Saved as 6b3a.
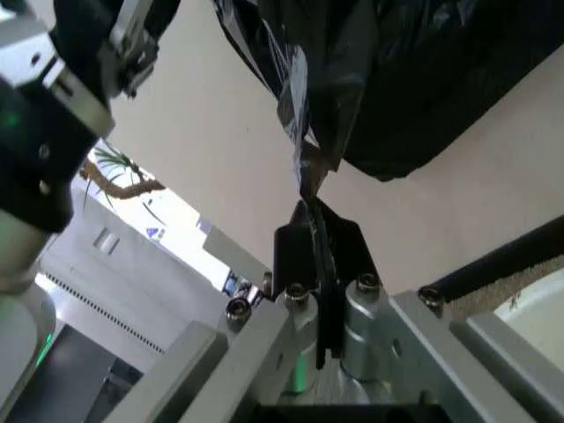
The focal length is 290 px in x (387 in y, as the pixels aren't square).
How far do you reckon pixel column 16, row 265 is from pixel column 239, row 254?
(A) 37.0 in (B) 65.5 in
A
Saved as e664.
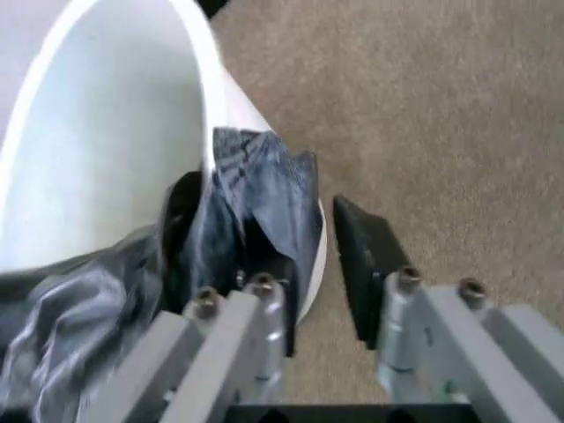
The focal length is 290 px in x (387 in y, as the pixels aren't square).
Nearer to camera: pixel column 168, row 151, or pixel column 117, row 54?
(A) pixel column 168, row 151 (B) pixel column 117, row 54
B
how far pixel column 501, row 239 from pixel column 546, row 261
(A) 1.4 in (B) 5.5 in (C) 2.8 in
A
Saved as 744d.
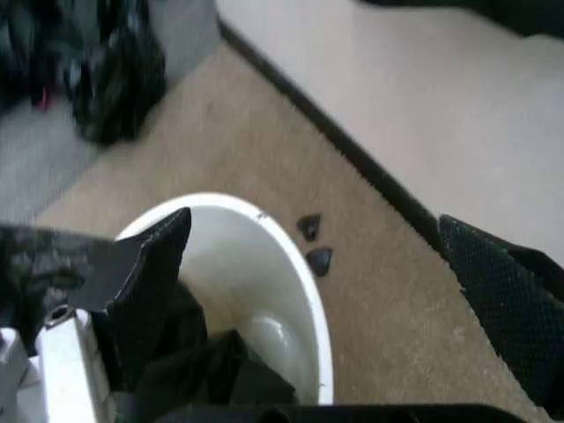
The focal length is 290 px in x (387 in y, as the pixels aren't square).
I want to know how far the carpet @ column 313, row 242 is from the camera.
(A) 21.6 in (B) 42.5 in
A
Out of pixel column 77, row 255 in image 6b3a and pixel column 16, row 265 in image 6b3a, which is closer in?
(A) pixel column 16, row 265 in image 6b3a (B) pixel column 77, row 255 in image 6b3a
A
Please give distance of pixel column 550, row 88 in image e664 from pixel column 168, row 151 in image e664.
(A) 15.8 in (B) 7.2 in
A
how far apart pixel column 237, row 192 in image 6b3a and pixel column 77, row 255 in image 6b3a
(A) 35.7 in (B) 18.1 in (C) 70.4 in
A
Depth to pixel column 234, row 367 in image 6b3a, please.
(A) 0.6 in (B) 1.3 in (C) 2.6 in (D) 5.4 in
C
